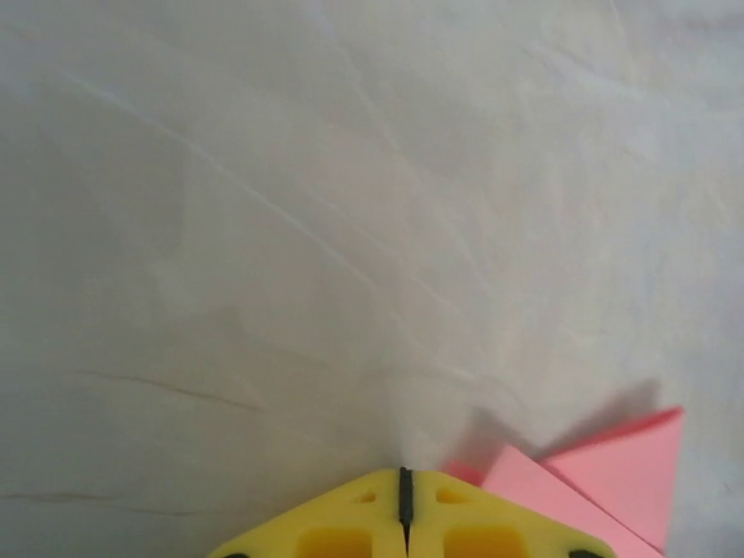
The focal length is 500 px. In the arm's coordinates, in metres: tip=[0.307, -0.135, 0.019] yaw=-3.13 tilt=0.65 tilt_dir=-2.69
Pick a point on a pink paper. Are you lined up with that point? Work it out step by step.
Pink paper: pixel (624, 467)
Spot straight below the gripper: (398, 491)
Error right in the image ≈ 0.067 m
Error up in the image ≈ -0.014 m, ignoring height (the point only appears above the landing spot because of the viewpoint)
Image right, in the arm's axes = (cos(yaw), sin(yaw)) = (cos(-3.13), sin(-3.13)) = (-1.000, -0.012)
Image up, in the arm's axes = (-sin(yaw), cos(yaw)) = (0.012, -1.000)
Move = error right × image right + error up × image up = 0.067 × (-1.000, -0.012) + (-0.014) × (0.012, -1.000) = (-0.067, 0.013) m
Goal = tip + move = (0.307, -0.135) + (-0.067, 0.013) = (0.240, -0.122) m
Distance to move = √((-0.067)² + 0.013²) = 0.068 m
Lined up (within 0.02 m)? 0.068 ≥ 0.02, so no
